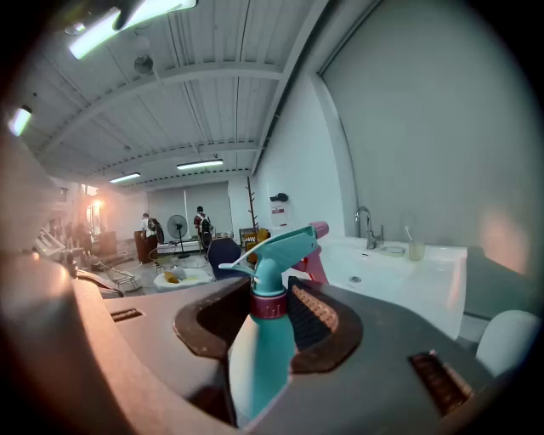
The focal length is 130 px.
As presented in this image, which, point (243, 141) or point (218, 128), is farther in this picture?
point (243, 141)

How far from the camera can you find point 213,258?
1479mm

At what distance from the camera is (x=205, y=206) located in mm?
4405

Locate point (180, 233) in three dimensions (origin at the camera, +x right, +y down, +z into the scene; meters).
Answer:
(-3.221, 0.672, 3.919)

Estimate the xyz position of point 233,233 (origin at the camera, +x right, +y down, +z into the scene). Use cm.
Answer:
(-145.7, 71.3, 463.3)

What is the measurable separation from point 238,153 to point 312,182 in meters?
2.900

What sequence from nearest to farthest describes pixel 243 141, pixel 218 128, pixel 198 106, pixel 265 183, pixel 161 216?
pixel 198 106, pixel 218 128, pixel 243 141, pixel 265 183, pixel 161 216

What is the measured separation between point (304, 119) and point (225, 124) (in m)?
1.745

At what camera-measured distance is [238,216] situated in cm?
464.9

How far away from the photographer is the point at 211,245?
152.5 cm

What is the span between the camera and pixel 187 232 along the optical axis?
14.108 feet

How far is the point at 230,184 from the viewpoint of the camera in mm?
4550

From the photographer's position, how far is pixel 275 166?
2.438 m

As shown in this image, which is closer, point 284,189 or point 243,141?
point 284,189

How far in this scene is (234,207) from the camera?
460.5 centimetres

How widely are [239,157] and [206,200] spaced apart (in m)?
1.983

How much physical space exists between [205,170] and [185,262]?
3.143 m
